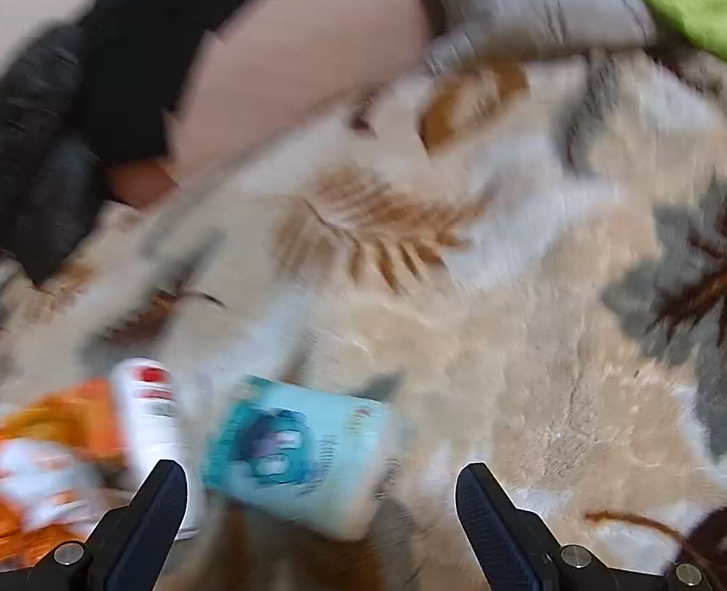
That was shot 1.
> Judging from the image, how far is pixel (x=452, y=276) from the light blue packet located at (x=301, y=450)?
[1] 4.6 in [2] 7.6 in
[1]
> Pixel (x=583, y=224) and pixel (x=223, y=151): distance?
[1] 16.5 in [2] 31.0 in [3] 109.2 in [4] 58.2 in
[1]
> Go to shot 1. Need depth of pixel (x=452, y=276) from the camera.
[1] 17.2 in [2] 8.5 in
[2]
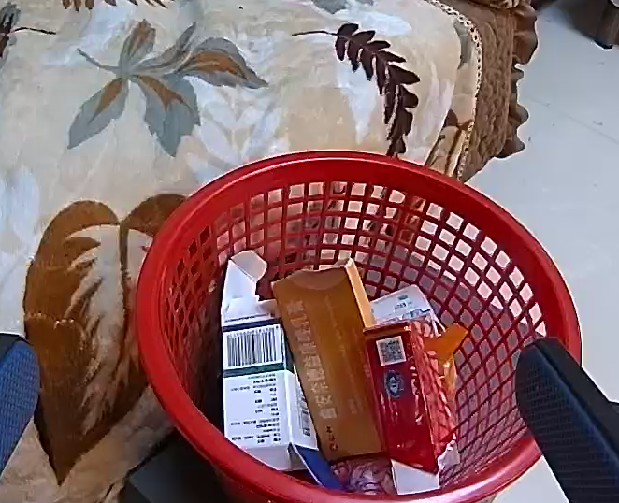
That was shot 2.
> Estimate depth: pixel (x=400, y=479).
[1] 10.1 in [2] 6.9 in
[1]
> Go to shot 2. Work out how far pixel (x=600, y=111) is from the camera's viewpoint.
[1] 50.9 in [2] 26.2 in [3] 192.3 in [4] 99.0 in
[1]
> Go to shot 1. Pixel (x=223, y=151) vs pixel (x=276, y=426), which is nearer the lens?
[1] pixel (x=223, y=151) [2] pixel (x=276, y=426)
[2]
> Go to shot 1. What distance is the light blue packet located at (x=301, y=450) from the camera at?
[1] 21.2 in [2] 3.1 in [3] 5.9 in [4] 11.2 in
[3]
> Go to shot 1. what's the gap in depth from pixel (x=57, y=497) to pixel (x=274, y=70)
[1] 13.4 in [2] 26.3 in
[1]
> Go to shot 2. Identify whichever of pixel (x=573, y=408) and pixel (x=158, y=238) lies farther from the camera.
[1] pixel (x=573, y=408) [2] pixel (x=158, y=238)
[2]
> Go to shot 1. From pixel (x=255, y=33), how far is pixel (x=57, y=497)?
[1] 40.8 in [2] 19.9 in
[2]
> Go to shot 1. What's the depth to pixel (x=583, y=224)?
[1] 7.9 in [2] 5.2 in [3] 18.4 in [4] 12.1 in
[1]
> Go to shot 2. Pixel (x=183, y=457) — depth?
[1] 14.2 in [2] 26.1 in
[1]
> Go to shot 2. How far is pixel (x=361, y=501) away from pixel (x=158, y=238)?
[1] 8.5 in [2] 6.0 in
[2]
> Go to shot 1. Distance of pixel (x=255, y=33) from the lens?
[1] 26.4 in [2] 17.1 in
[2]
